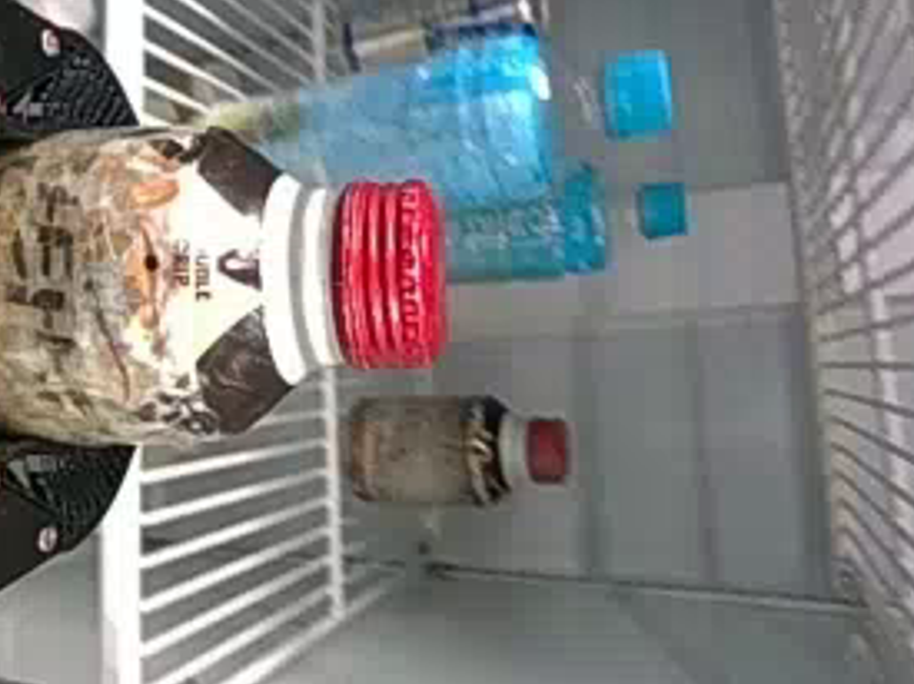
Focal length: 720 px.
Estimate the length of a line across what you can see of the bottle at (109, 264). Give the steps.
Real size ≈ 5.8 cm
Edge pixels: (109, 131), (109, 443)
Apparent size = 443 − 131 = 312 px
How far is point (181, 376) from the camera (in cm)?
12.3
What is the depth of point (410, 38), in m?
0.459
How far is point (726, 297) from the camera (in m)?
0.505
